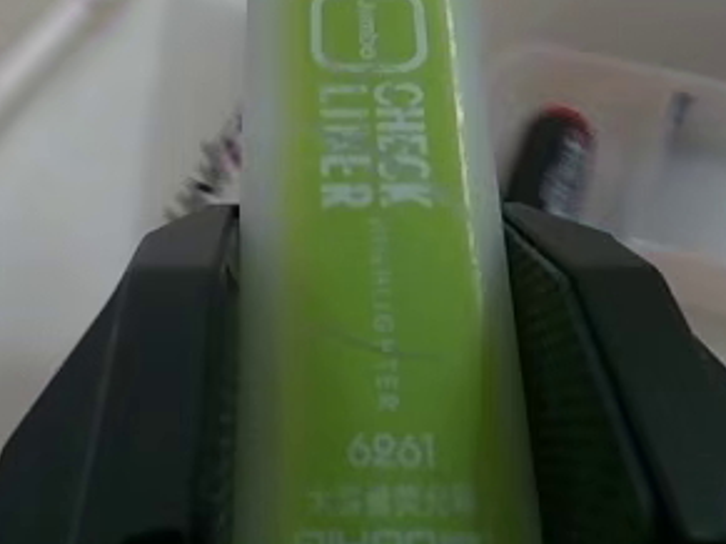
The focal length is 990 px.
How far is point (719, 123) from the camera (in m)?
0.26
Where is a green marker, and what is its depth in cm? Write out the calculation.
Pixel: (380, 275)
Edges: (243, 225), (502, 225)
Size in the image = 502 − 243 = 259 px
True size ≈ 2.3 cm
Depth = focal length × true size ÷ size in the image = 990 × 2.3 ÷ 259 = 8.8 cm
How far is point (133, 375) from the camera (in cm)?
6.7
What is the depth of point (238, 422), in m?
0.08
